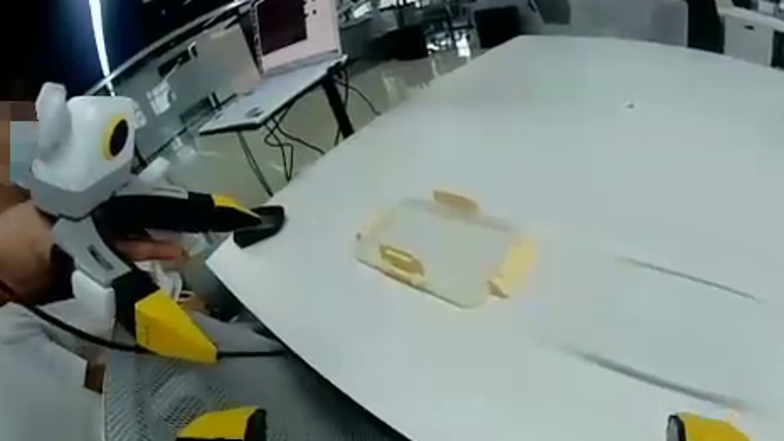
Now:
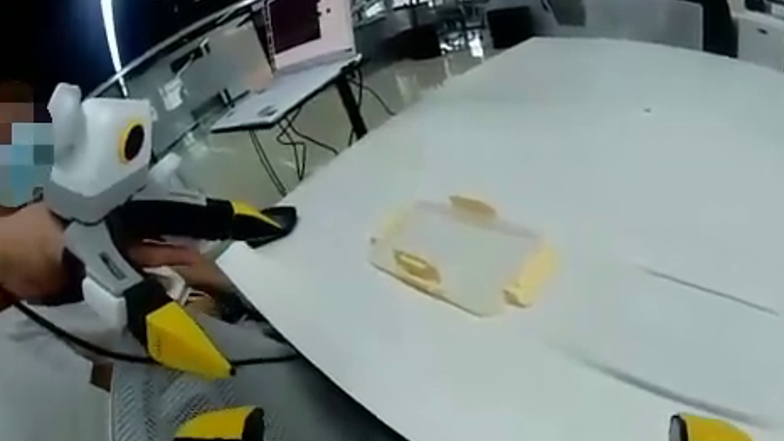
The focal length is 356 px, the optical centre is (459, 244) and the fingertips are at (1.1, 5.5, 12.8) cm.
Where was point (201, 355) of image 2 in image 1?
[188, 342]
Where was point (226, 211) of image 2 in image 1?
[206, 203]
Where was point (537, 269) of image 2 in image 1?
[519, 261]
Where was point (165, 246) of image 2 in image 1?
[150, 241]
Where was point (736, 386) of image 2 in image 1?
[718, 371]
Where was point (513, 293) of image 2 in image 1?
[497, 284]
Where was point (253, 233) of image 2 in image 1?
[231, 223]
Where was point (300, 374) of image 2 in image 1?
[290, 369]
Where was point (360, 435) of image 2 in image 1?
[351, 427]
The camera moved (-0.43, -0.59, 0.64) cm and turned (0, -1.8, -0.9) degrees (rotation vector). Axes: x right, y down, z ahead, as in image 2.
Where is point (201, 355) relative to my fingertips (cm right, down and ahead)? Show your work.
Same point in image 1: (188, 342)
Lens distortion: too large to triangulate
Estimated depth ≈ 13.6 cm
Right of the camera ≈ -12.8 cm
Down from the camera ≈ 5.5 cm
From the fingertips = (right, down, depth) − fingertips = (-12.8, 5.5, 13.6) − (1.1, 5.5, 12.8) = (-13.9, 0.0, 0.8) cm
Between the fingers? no
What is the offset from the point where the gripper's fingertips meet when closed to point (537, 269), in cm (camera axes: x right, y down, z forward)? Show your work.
Same point in image 1: (519, 261)
Lens distortion: small
Corrected for the turn = (519, 261) rotated by (0, 1.8, 0.9) degrees = (530, 262)
Parallax in x = 530 − 537 = -7 px, too small to triangulate
Estimated depth ≈ 32.4 cm
Right of the camera ≈ 7.3 cm
Down from the camera ≈ 2.3 cm
From the fingertips = (right, down, depth) − fingertips = (7.3, 2.3, 32.4) − (1.1, 5.5, 12.8) = (6.2, -3.2, 19.6) cm
Between the fingers? no
